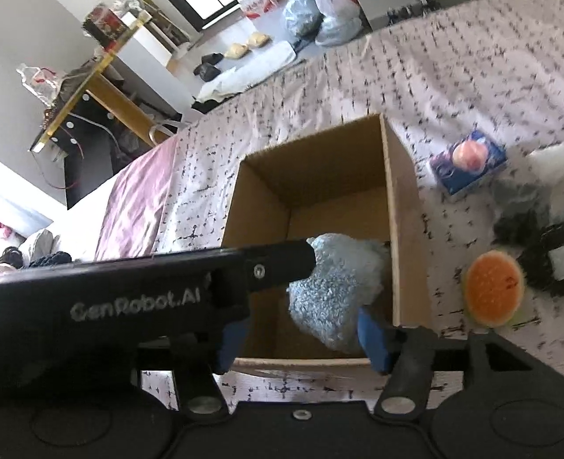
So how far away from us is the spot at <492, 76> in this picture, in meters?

0.329

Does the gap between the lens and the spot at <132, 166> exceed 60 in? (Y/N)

N

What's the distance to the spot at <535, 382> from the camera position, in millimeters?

51

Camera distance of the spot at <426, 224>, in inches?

11.4

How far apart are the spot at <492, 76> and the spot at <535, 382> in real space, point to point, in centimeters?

42.2

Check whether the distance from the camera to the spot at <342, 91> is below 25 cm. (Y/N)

N

